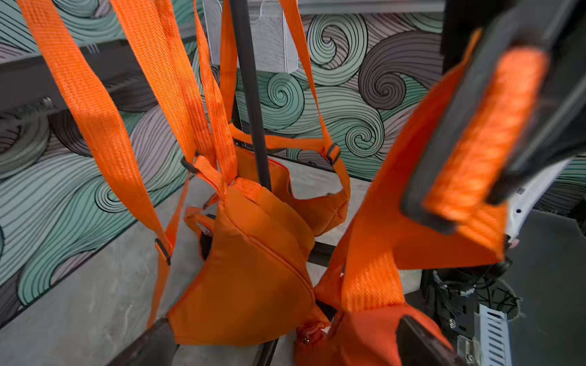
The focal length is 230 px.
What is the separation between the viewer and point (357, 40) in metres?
0.614

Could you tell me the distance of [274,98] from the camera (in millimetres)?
818

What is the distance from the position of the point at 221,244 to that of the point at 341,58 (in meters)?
0.584

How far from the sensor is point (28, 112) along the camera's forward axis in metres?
0.332

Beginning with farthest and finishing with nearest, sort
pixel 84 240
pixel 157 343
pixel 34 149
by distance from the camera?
1. pixel 84 240
2. pixel 34 149
3. pixel 157 343

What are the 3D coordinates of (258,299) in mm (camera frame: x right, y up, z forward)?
(-51, -163, 333)

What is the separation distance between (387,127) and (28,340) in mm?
943

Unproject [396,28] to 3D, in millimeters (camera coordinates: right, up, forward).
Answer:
(241, 338, 565)

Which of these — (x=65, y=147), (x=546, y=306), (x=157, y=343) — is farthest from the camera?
(x=65, y=147)

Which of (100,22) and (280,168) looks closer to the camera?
(280,168)

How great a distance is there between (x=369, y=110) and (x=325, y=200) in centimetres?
40.1

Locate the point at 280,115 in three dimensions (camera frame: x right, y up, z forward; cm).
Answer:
(-4.7, 22.7, 84.8)

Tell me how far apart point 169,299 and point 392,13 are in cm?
77.3

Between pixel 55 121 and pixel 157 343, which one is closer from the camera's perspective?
pixel 157 343

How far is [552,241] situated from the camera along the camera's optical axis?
0.525 metres

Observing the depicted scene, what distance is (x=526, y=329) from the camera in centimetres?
39.6

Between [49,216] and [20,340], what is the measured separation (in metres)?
0.232

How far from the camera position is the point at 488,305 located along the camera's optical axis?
1.369ft

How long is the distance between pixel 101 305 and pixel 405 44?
2.870 ft

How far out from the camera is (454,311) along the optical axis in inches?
16.14

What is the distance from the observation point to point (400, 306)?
0.458 feet

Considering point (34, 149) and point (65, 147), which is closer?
point (34, 149)

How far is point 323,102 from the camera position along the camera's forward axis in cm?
74.7
